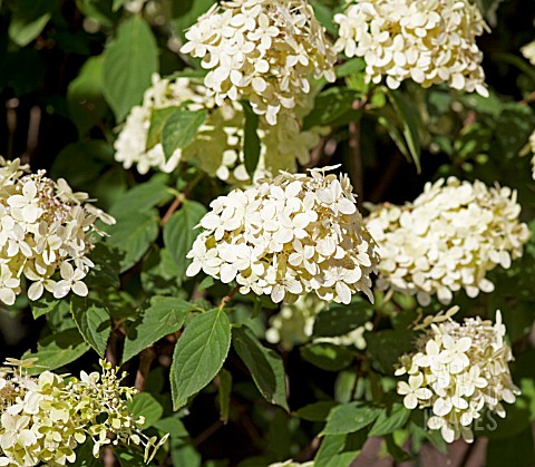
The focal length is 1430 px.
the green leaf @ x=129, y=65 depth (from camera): 1218 mm
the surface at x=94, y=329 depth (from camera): 934 mm
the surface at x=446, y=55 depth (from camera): 1009 mm
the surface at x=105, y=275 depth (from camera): 975 mm
